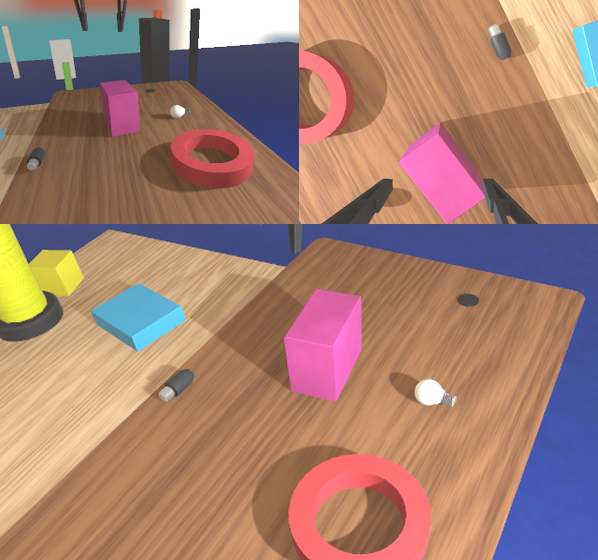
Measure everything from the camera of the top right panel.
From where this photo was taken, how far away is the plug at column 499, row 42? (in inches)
11 inches
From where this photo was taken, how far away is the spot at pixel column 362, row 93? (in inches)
12 inches
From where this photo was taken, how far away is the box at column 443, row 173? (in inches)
9 inches
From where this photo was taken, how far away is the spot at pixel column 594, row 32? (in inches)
11 inches
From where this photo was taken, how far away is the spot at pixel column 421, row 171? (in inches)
9 inches
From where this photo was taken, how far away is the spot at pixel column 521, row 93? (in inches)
12 inches
